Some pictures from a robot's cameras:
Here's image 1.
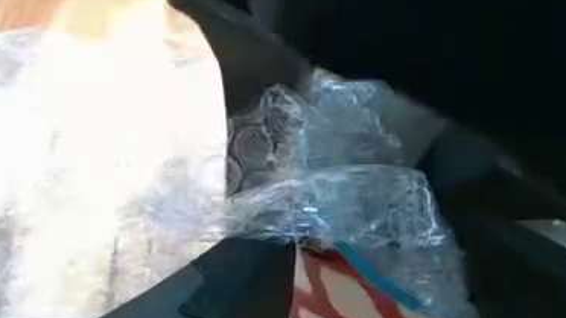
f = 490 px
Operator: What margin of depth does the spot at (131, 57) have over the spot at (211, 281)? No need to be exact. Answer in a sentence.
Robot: Compared with the spot at (211, 281), the spot at (131, 57) is farther from the lens by 21 cm.
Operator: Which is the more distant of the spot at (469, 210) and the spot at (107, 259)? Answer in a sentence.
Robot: Of the pair the spot at (469, 210) and the spot at (107, 259), the one farther out is the spot at (107, 259).
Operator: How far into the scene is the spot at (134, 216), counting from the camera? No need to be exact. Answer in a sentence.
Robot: From the lens, the spot at (134, 216) is about 22 cm away.
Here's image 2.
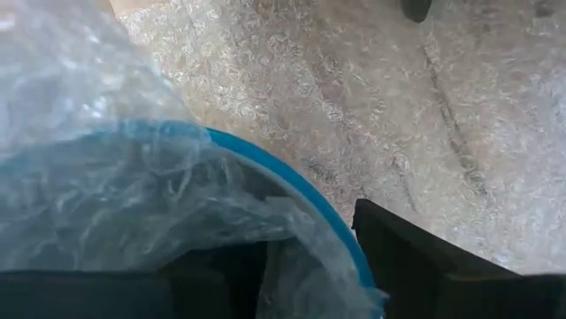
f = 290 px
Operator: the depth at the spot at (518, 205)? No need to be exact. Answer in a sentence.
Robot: The range from the camera to the spot at (518, 205) is 18 cm.
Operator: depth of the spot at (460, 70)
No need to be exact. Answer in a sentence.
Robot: From the viewpoint of this photo, the spot at (460, 70) is 17 cm away.
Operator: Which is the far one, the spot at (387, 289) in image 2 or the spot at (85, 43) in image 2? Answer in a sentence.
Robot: Depth comparison of the spot at (387, 289) in image 2 and the spot at (85, 43) in image 2: the farther is the spot at (85, 43) in image 2.
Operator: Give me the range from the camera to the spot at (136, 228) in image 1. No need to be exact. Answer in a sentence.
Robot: The depth of the spot at (136, 228) in image 1 is 21 cm.
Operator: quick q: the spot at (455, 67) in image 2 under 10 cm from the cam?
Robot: No
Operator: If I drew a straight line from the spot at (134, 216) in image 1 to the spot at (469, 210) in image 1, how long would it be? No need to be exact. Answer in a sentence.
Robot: distance from the spot at (134, 216) in image 1 to the spot at (469, 210) in image 1 is roughly 15 cm
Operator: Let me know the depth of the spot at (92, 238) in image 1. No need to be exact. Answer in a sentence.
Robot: Relative to the camera, the spot at (92, 238) in image 1 sits at a depth of 21 cm.
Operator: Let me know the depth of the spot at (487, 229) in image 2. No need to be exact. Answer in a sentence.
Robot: By my estimate, the spot at (487, 229) in image 2 is 18 cm from the camera.
